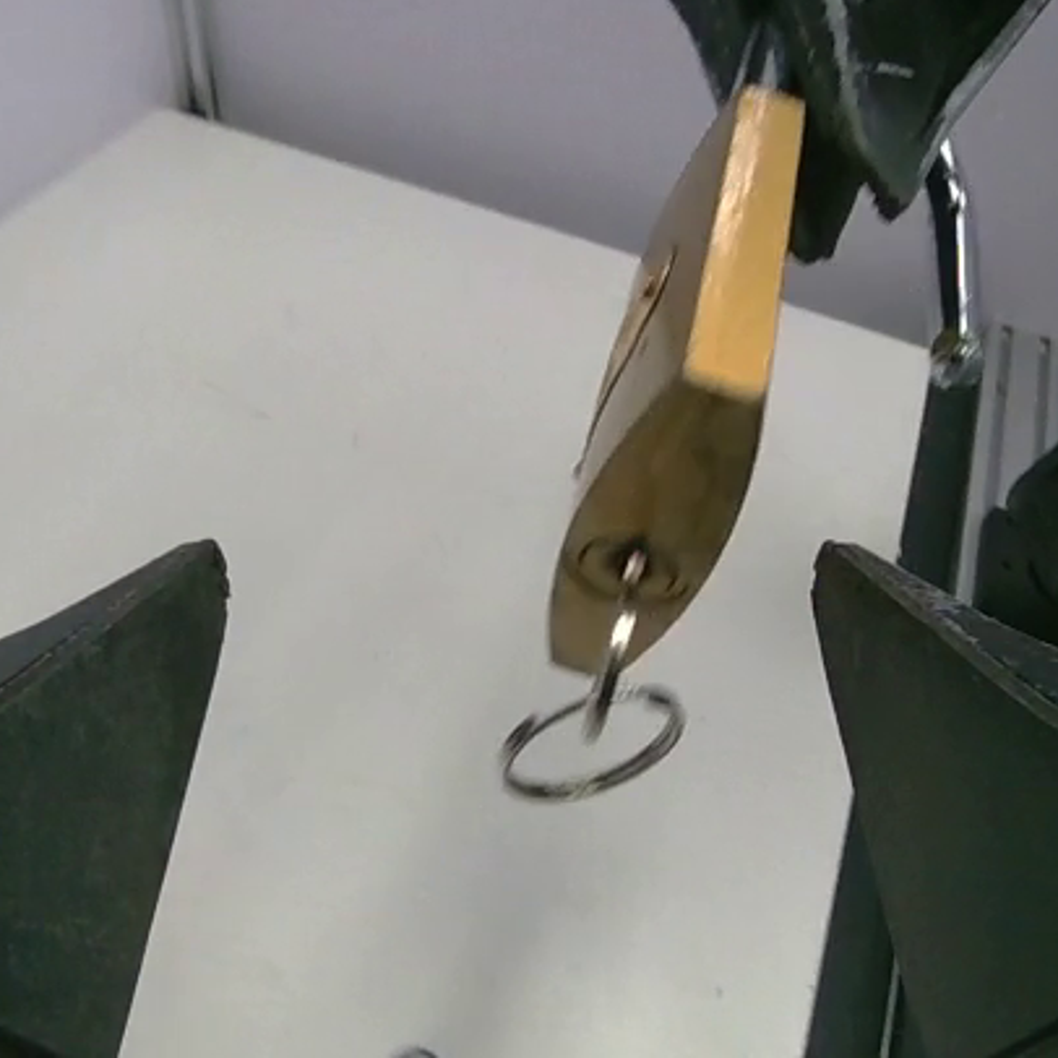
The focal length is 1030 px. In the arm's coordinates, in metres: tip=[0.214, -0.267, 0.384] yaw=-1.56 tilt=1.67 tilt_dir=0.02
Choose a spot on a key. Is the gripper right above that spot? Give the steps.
Key: pixel (621, 592)
Going straight down, the gripper lands: below the picture
Gap right in the picture: about 0.012 m
Gap up in the picture: about -0.017 m, ignoring height (the point only appears above the landing spot because of the viewpoint)
Picture right, in the arm's axes = (cos(yaw), sin(yaw)) = (cos(-1.56), sin(-1.56)) = (0.011, -1.000)
Picture up, in the arm's axes = (-sin(yaw), cos(yaw)) = (1.000, 0.011)
Move = gap right * picture right + gap up * picture up = 0.012 * (0.011, -1.000) + (-0.017) * (1.000, 0.011) = (-0.017, -0.012) m
Target = tip + move = (0.214, -0.267) + (-0.017, -0.012) = (0.197, -0.279) m
Distance to move = sqrt((-0.017)^2 + (-0.012)^2) = 0.021 m
Lined up (within 0.02 m)? 0.021 >= 0.02, so no
